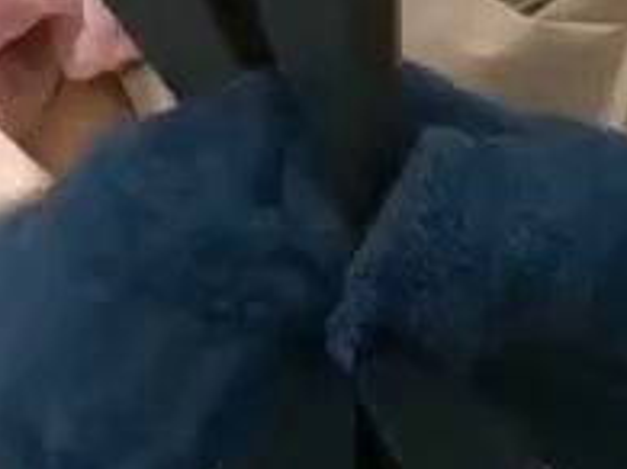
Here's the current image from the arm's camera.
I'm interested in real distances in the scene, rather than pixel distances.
The Euclidean distance from the spot at pixel x=618, y=245 to the spot at pixel x=229, y=383 measures 2 in.
The spot at pixel x=618, y=245 lies at roughly 5 in from the camera.
The camera is separated from the spot at pixel x=229, y=383 by 4 in.
The spot at pixel x=33, y=40 and the spot at pixel x=348, y=268 are 15 in apart.
